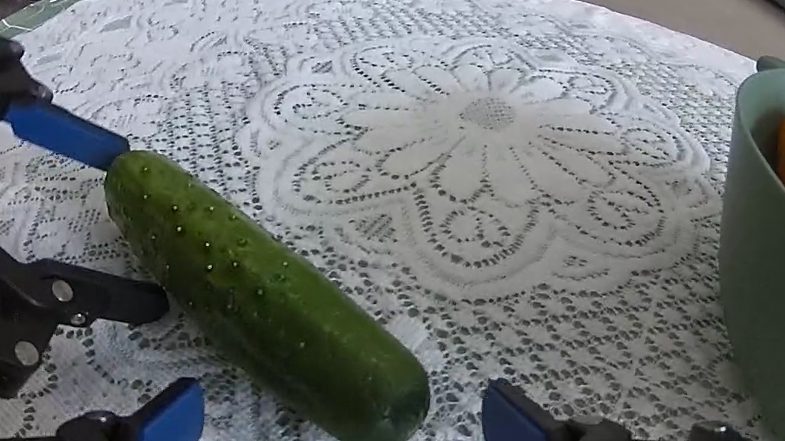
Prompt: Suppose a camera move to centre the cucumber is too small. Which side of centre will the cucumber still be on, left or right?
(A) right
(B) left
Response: (B)

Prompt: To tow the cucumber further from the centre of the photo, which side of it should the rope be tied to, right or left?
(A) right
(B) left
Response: (B)

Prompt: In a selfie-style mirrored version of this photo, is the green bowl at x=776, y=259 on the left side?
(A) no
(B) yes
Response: (B)

